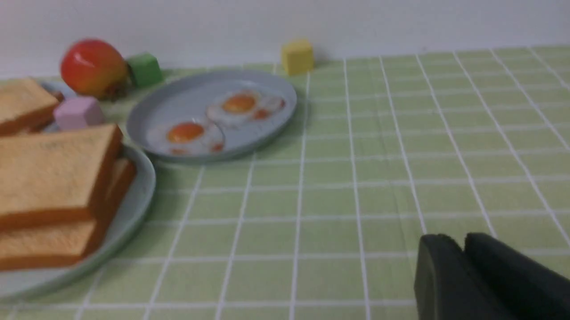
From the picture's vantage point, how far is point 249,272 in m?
0.284

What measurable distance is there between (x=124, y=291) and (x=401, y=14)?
45.1 centimetres

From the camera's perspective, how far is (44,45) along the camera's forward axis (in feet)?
1.935

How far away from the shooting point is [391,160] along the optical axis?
0.368m

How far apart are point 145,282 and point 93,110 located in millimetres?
245

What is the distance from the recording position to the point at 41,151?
13.98 inches

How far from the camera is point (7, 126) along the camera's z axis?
0.428 meters

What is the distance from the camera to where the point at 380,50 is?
21.91 inches

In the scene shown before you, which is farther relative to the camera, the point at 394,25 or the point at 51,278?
the point at 394,25

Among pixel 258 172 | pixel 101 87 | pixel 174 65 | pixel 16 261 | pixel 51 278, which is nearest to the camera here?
pixel 51 278

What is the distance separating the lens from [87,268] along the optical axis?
0.944 ft

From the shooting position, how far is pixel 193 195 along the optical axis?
355 millimetres

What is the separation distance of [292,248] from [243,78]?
282 mm

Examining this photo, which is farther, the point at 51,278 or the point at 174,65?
the point at 174,65

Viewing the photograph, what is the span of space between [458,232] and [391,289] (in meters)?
0.071

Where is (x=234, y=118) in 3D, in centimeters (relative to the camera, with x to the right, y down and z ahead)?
(-6.4, -5.4, 44.3)

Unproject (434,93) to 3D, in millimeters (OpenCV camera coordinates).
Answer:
(159, -84, 458)

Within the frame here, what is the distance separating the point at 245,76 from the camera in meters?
0.511

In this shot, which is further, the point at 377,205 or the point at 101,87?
the point at 101,87

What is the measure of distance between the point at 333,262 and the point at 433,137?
7.09 inches

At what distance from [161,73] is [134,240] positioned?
323 mm

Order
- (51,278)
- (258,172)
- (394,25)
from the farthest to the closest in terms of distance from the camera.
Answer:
(394,25)
(258,172)
(51,278)

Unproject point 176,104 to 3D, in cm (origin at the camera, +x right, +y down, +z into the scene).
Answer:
(-14.0, -7.6, 48.6)
